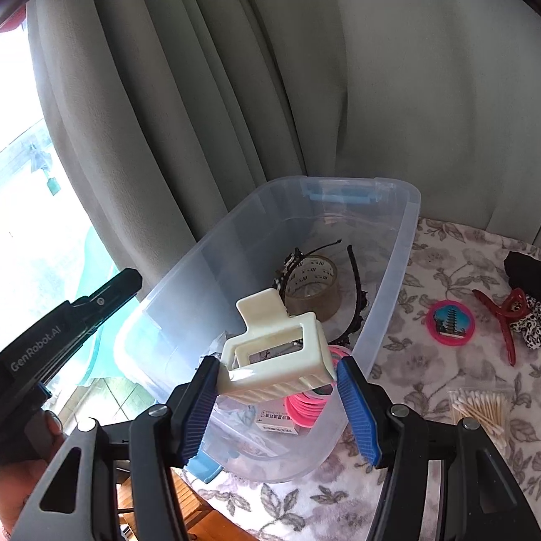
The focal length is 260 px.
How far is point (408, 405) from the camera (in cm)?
23.7
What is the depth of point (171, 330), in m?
0.250
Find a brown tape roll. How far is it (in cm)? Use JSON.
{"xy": [302, 301], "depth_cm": 32.5}
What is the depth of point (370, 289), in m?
0.362
